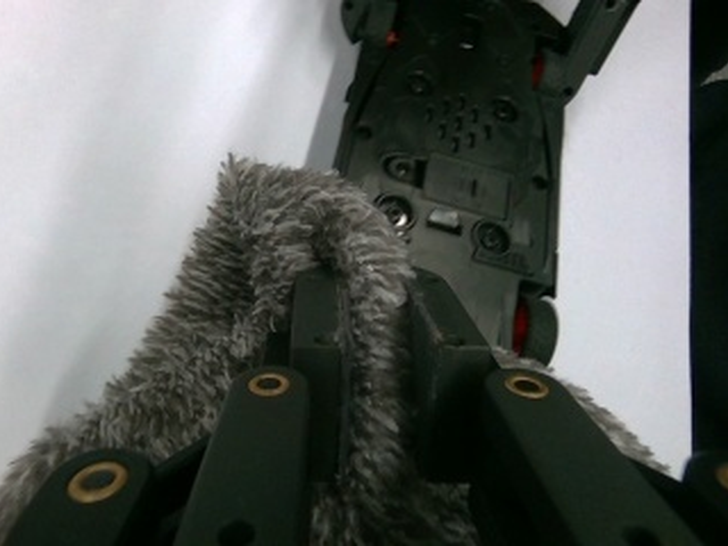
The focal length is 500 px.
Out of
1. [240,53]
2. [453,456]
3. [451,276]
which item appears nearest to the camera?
[453,456]

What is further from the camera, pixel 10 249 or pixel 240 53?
pixel 240 53

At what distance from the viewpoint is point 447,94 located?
153 millimetres

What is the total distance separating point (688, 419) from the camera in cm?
17.2

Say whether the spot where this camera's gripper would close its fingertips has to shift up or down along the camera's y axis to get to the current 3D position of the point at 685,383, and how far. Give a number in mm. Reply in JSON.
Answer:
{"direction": "down", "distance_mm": 30}

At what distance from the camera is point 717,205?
0.928 ft

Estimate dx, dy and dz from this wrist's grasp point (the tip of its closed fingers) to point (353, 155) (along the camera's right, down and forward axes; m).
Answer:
(-0.003, -0.039, 0.018)

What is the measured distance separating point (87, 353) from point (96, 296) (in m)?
0.018

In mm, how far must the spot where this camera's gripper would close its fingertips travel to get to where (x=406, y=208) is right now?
28

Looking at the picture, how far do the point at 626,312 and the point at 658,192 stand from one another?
0.165 ft

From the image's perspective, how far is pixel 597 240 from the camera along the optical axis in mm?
184

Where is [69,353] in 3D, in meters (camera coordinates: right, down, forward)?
(-0.089, 0.025, 0.143)

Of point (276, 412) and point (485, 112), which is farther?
point (485, 112)

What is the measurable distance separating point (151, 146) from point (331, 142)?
2.45 inches

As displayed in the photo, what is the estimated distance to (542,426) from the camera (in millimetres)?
64

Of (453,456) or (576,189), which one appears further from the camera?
(576,189)

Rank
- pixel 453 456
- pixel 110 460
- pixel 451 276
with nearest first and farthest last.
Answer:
pixel 110 460 < pixel 453 456 < pixel 451 276

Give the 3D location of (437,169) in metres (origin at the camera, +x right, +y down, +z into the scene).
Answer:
(0.021, -0.030, 0.143)

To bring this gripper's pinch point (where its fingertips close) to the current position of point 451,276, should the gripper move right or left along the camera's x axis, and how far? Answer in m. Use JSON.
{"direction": "right", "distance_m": 0.020}

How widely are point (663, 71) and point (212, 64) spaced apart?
178 millimetres

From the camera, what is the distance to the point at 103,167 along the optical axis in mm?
159

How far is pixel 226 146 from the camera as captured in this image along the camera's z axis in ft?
0.553

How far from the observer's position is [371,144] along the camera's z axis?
0.446ft

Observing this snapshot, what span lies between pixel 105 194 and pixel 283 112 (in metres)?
0.067

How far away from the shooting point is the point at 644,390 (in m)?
0.173

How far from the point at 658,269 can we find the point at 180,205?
0.557 feet

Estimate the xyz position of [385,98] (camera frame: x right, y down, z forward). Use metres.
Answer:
(0.006, -0.053, 0.150)
